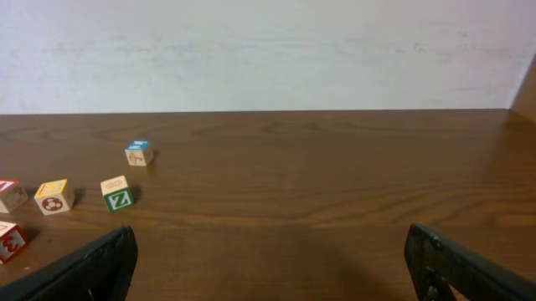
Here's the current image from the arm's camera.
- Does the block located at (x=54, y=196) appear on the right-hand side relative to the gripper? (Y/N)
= N
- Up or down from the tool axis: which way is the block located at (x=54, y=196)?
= down
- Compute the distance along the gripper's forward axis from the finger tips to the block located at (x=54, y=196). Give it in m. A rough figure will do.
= 0.21
